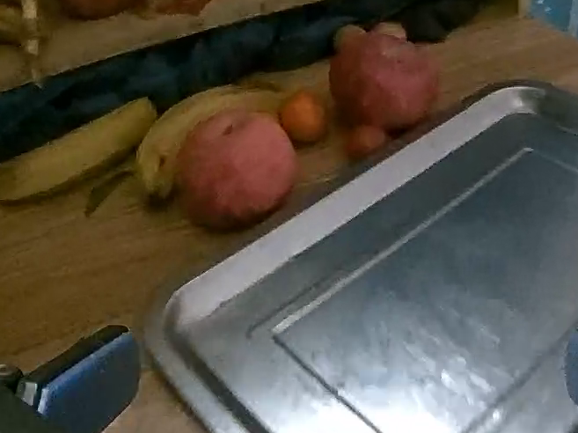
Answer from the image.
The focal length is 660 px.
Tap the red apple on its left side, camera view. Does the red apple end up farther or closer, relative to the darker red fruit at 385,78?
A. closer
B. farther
A

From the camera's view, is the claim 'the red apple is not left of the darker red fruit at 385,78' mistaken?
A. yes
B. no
A

